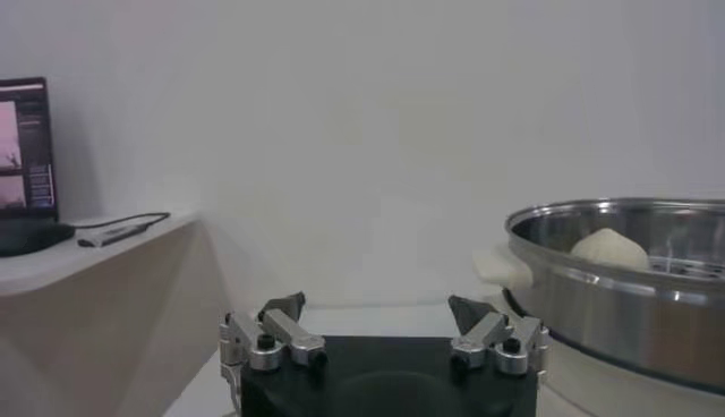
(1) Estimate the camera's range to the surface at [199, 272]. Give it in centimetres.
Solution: It's about 73.7 centimetres away.
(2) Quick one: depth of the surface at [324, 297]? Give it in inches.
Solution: It's roughly 28.5 inches from the lens.
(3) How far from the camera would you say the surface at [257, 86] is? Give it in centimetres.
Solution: Estimated at 66.3 centimetres.
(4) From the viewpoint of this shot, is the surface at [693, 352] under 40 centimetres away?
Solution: yes
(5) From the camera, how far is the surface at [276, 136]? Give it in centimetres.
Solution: 67.5 centimetres.
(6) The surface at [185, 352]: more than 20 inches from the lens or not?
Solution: yes
